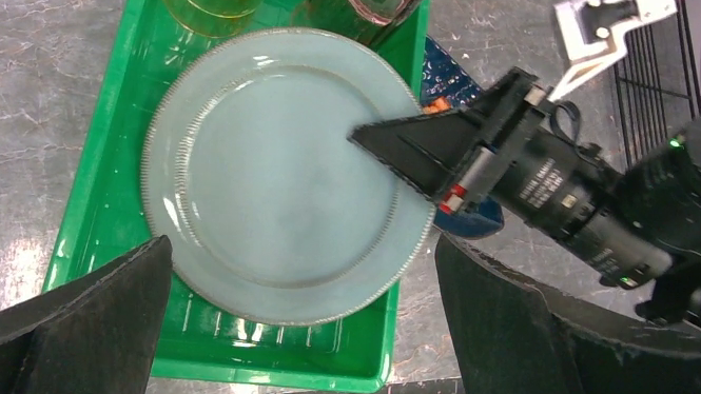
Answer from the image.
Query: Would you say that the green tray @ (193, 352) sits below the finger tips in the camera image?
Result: Yes.
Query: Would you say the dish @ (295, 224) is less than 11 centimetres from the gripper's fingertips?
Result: no
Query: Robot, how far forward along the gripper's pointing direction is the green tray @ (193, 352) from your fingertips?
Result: Along where the gripper points, the separation between its tips and the green tray @ (193, 352) is 3.6 centimetres.
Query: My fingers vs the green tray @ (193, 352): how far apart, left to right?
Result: To be in line with the green tray @ (193, 352), the fingertips should slide 8.0 centimetres left.
